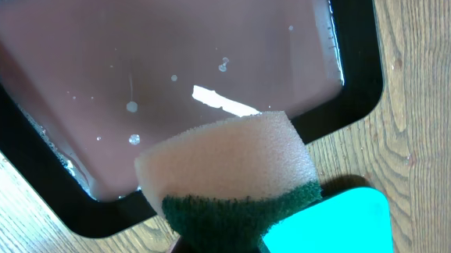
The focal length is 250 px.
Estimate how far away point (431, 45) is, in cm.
23.9
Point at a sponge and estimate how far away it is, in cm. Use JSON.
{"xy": [227, 176], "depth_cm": 6.9}
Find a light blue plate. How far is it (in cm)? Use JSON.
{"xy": [334, 237], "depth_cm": 30.4}
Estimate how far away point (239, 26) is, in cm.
19.7
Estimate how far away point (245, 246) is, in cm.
6.5
